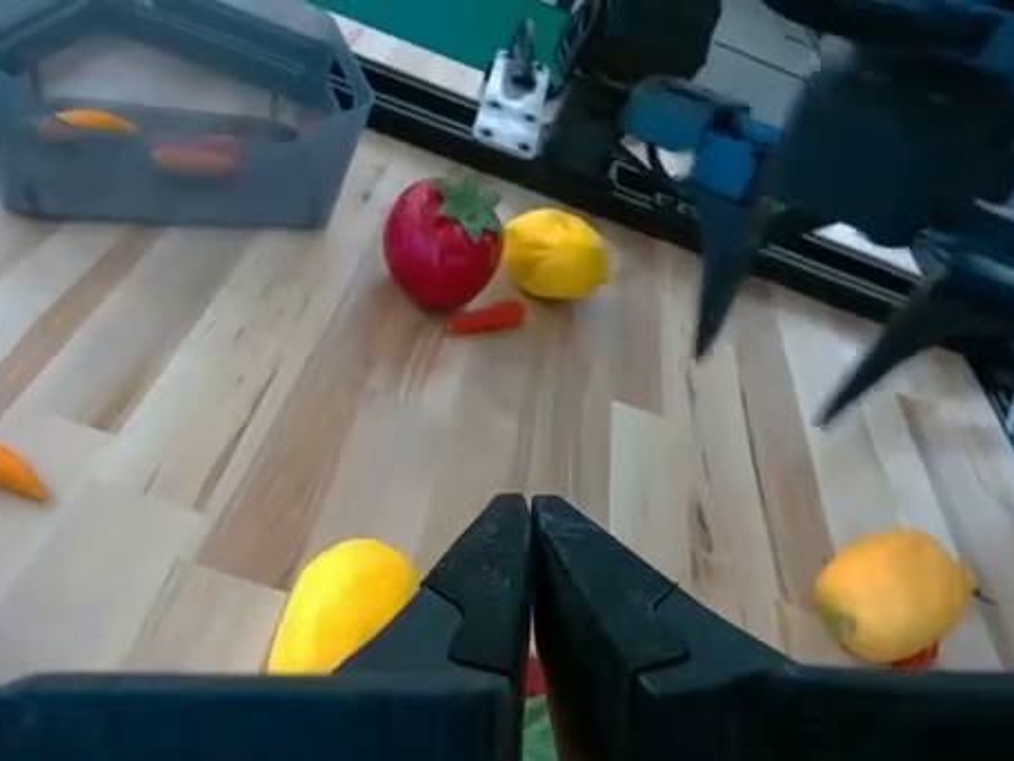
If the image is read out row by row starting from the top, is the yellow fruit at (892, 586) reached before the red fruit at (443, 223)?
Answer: No.
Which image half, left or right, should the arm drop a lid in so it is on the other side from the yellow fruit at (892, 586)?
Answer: Left.
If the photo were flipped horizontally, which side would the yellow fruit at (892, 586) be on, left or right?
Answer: Left.
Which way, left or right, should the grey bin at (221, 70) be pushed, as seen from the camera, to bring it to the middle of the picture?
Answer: Right.
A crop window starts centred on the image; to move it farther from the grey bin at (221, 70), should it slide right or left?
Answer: Right.
